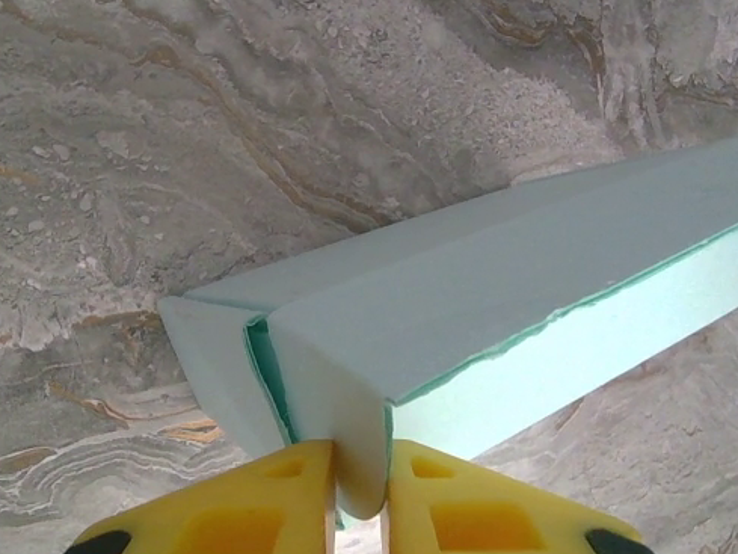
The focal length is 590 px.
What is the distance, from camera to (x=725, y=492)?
0.329 metres

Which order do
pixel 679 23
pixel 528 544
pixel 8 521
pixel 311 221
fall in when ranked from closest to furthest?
pixel 528 544 < pixel 8 521 < pixel 311 221 < pixel 679 23

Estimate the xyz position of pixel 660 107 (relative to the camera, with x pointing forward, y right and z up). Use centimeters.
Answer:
(31.4, 15.4, 9.0)

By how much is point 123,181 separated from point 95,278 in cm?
3.2

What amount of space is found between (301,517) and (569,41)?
0.278 m

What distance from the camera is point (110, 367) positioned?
18.3 centimetres

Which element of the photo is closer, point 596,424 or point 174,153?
point 174,153

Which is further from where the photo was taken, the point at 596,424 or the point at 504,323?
the point at 596,424

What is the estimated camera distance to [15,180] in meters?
0.171

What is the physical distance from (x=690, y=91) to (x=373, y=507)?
0.327 meters

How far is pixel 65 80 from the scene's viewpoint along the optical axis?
17.7 centimetres

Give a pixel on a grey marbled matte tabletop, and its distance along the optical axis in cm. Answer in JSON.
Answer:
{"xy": [160, 70], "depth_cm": 19.1}

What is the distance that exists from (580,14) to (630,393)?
187mm

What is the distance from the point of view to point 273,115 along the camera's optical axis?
21.0cm

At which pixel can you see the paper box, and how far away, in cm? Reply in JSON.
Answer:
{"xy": [536, 267], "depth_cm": 10.9}

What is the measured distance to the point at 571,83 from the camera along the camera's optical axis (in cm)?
28.3

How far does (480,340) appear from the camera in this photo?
3.46 inches

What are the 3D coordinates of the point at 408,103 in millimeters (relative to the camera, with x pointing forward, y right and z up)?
(238, 16, 70)

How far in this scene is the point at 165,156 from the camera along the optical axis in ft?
0.629
